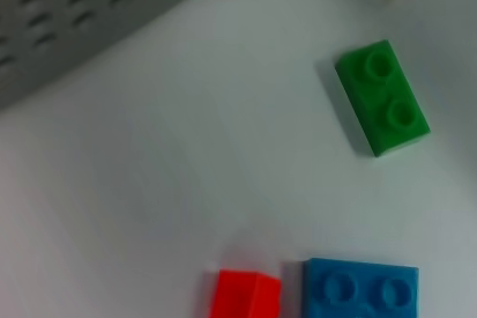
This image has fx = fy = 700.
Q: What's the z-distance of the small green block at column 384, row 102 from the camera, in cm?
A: The small green block at column 384, row 102 sits about 20.4 cm away.
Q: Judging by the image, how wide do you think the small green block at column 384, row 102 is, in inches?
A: I'd put it at 0.7 in.
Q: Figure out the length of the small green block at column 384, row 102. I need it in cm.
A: 3.1 cm, roughly.
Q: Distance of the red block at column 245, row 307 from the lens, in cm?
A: 18.0 cm.
